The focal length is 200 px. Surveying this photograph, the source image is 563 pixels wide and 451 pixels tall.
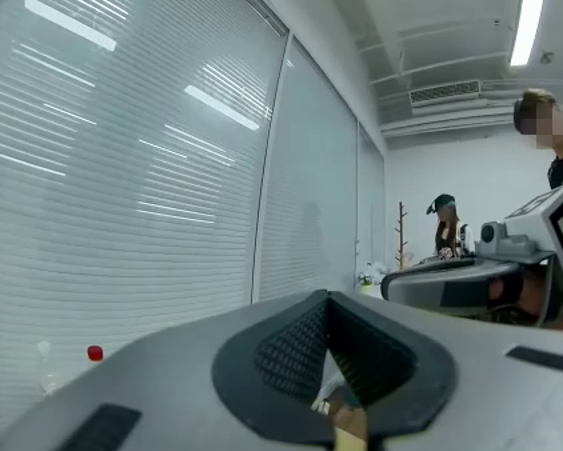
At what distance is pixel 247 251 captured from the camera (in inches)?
33.05

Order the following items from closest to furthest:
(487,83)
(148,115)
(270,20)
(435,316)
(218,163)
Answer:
(435,316), (148,115), (218,163), (270,20), (487,83)

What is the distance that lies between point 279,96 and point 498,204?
3.096 metres

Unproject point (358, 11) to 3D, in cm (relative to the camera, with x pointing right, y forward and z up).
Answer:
(72.6, 136.0, 236.3)

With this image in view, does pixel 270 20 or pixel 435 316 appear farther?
pixel 270 20

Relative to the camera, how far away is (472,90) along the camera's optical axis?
4.378 feet

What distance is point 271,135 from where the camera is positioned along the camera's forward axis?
88.5 centimetres

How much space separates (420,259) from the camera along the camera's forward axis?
2338 mm

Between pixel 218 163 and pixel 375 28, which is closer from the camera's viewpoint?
pixel 218 163

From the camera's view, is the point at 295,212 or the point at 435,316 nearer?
the point at 435,316

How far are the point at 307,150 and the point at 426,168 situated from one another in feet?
7.758

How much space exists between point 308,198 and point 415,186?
2.239m

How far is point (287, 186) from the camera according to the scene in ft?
3.273

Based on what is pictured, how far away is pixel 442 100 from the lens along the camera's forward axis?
65.67 inches

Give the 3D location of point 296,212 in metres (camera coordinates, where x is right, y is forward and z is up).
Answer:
(0.079, 1.059, 0.066)

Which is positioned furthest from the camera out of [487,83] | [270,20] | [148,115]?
[487,83]

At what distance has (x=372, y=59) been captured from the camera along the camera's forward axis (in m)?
1.910

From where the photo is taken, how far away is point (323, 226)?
1260 mm

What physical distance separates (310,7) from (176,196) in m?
1.764

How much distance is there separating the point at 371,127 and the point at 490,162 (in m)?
1.927

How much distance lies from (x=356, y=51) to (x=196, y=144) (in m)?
2.459

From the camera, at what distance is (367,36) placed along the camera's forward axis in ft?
5.409

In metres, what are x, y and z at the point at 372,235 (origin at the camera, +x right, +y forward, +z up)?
(0.998, 2.081, -0.133)
